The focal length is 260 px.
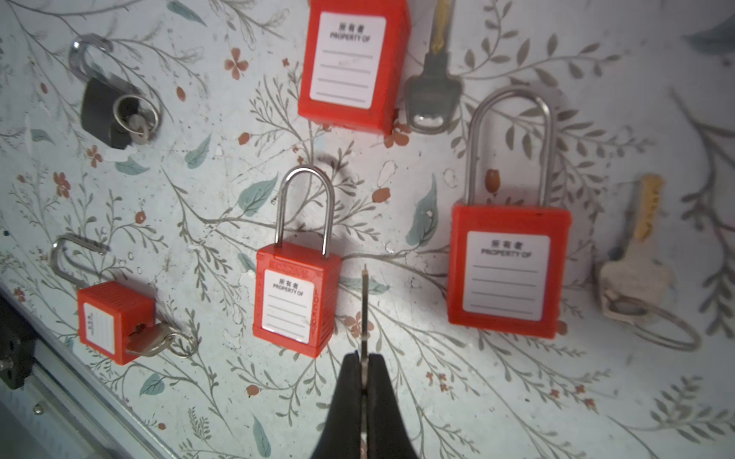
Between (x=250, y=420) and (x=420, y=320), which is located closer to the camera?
(x=420, y=320)

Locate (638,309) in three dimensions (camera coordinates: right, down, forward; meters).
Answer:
(0.108, 0.032, 0.101)

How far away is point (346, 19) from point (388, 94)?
0.101 feet

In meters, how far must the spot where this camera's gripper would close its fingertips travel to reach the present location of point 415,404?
0.06

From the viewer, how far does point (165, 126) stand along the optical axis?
0.16 meters

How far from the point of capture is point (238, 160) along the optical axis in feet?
0.48

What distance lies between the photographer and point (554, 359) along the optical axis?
114 millimetres

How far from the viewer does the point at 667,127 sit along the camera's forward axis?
92 millimetres

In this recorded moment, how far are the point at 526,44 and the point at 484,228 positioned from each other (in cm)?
6.9

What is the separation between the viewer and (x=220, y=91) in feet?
0.47

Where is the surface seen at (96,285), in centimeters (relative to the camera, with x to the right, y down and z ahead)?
(-19.1, 4.3, 18.3)

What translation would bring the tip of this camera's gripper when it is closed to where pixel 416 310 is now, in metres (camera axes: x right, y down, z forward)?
(0.027, -0.009, 0.034)

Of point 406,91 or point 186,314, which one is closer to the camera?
point 406,91

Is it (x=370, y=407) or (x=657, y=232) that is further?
(x=657, y=232)

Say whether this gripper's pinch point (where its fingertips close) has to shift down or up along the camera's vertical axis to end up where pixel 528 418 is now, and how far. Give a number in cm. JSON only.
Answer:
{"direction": "down", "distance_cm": 3.6}

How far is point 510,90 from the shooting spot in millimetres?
102

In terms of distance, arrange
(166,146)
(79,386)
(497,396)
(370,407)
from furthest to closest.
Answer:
(79,386), (166,146), (497,396), (370,407)

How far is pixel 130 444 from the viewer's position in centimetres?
21.8

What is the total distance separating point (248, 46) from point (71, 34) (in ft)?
0.46

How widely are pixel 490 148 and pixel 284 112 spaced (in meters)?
0.10

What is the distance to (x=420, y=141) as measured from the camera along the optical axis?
116mm

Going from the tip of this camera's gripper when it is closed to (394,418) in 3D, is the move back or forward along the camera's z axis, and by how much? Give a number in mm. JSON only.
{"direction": "back", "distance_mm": 29}

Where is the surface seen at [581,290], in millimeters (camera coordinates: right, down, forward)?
(90, 27, 107)

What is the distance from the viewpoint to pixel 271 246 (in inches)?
5.25

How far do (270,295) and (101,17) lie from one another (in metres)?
0.20

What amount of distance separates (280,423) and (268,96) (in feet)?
0.61

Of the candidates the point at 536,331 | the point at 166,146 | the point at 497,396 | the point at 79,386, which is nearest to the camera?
the point at 536,331
